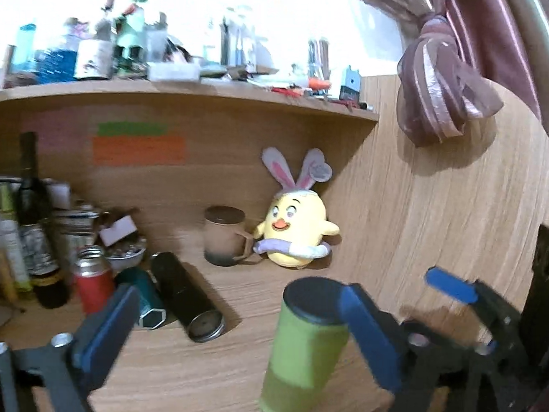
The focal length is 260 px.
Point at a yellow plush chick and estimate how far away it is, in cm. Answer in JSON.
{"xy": [293, 233], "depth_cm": 54.0}
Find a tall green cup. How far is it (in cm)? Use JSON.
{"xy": [301, 356], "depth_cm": 17.8}
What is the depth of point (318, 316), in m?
0.168
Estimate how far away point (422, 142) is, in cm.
28.8
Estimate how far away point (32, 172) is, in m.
0.294
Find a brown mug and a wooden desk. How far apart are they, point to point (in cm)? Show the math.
Brown mug: pixel (226, 235), depth ≈ 54.4 cm
Wooden desk: pixel (174, 379), depth ≈ 28.0 cm
Offset in the image plane ≈ 18.3 cm
Depth offset = 54.4 − 28.0 = 26.4 cm
Straight-line distance = √(offset in the image plane² + depth offset²) = √(18.3² + 26.4²) = 32.1 cm
